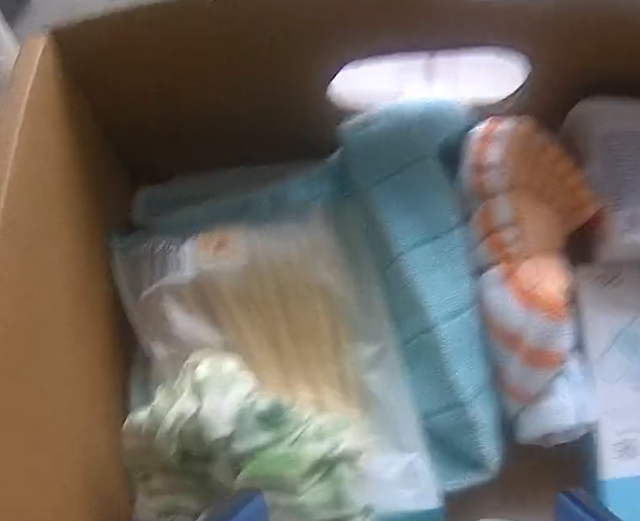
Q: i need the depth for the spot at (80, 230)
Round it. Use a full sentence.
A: Along the camera's viewing axis, the spot at (80, 230) is 22 centimetres out.
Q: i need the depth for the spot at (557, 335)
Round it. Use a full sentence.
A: Along the camera's viewing axis, the spot at (557, 335) is 21 centimetres out.
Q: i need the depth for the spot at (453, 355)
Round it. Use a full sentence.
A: Along the camera's viewing axis, the spot at (453, 355) is 21 centimetres out.
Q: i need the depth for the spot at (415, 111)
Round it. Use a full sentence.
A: Along the camera's viewing axis, the spot at (415, 111) is 23 centimetres out.
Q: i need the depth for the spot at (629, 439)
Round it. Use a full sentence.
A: Along the camera's viewing axis, the spot at (629, 439) is 21 centimetres out.
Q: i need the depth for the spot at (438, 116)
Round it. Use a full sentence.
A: Along the camera's viewing axis, the spot at (438, 116) is 23 centimetres out.
